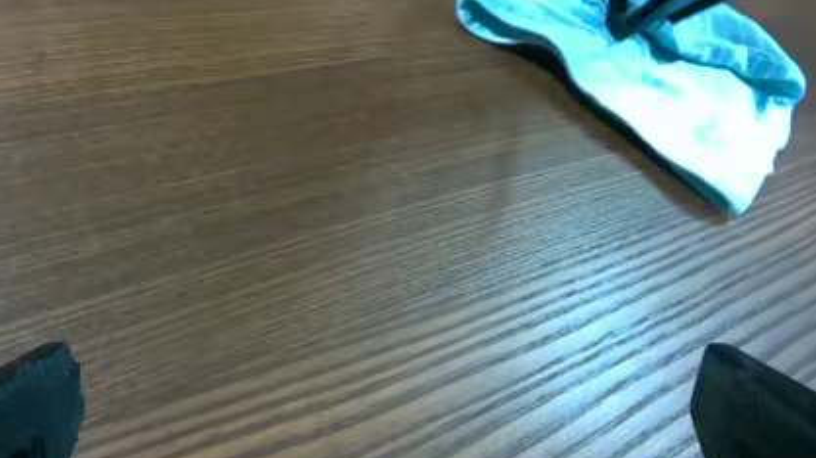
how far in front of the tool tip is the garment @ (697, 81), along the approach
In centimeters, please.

The garment @ (697, 81): 27.7 centimeters.

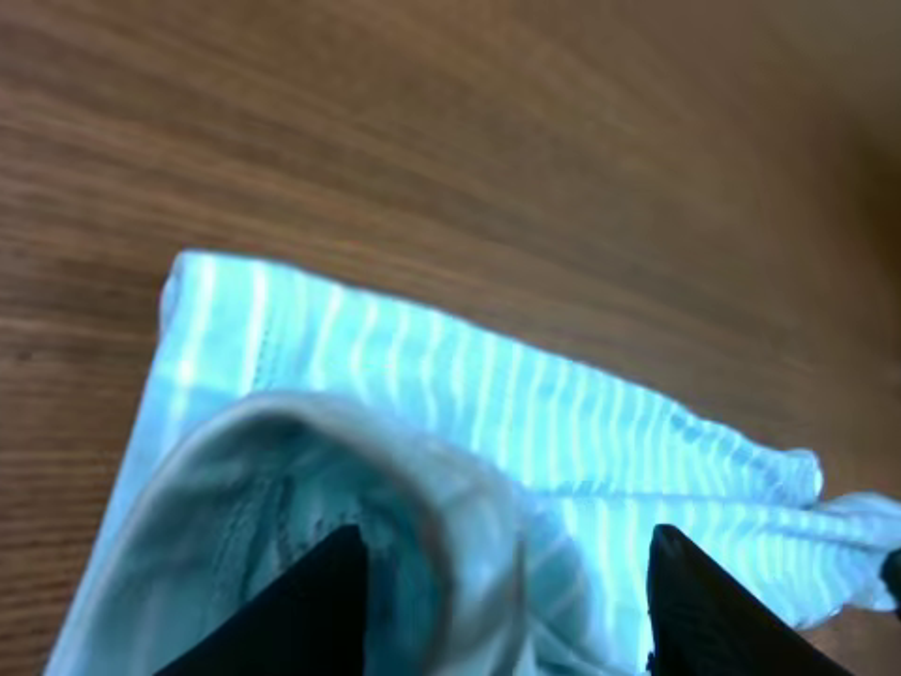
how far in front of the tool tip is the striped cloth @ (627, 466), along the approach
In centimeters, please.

The striped cloth @ (627, 466): 9.3 centimeters.

